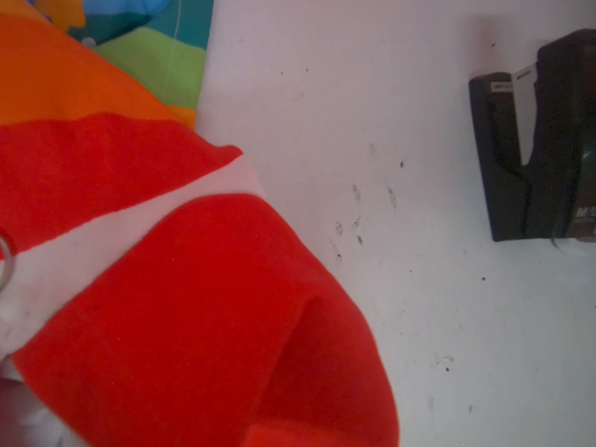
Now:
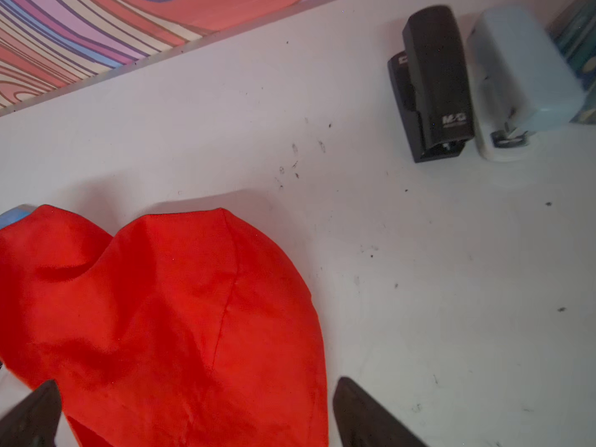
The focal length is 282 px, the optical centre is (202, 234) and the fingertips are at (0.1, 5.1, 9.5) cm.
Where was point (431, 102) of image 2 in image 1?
[571, 183]
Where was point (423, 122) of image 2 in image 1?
[533, 198]
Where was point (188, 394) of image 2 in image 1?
out of view
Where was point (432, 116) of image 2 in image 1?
[562, 201]
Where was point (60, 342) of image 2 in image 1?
out of view
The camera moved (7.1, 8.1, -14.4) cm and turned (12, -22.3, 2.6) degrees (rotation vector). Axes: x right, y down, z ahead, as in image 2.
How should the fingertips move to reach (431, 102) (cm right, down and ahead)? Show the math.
Match in image 1: (571, 183)
Lens distortion: small
With the camera's turn undone = (571, 183) rotated by (-12, 22.3, -2.6) degrees = (1186, 177)
Disparity in x = 1186 - 431 = 755 px
Pixels from centre = 1186 - 202 = 984 px
Depth = (focal length * move right - pixels from centre * move ahead) / disparity = (282 * 7.1 - 984 * (-14.4)) / 755 = (2002.2 - (-14169.6)) / 755 = 16171.8 / 755 = 21.4 cm
Right of the camera ≈ 17.5 cm
Down from the camera ≈ -9.4 cm
Offset = (right, down, depth) - fingertips = (17.5, -9.4, 21.4) - (0.1, 5.1, 9.5) = (17.4, -14.5, 11.9) cm
Would closing now pinch that exact spot? no
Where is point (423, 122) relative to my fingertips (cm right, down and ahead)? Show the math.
Match in image 1: (533, 198)
Lens distortion: small
With the camera's turn undone = (533, 198) rotated by (-12, 22.3, -2.6) degrees = (1038, 217)
Disparity in x = 1038 - 423 = 615 px
Pixels from centre = 1038 - 202 = 836 px
Depth = (focal length * move right - pixels from centre * move ahead) / disparity = (282 * 7.1 - 836 * (-14.4)) / 615 = (2002.2 - (-12038.4)) / 615 = 14040.6 / 615 = 22.8 cm
Right of the camera ≈ 18.0 cm
Down from the camera ≈ -8.4 cm
Offset = (right, down, depth) - fingertips = (18.0, -8.4, 22.8) - (0.1, 5.1, 9.5) = (17.9, -13.5, 13.3) cm
Would closing now pinch that exact spot? no
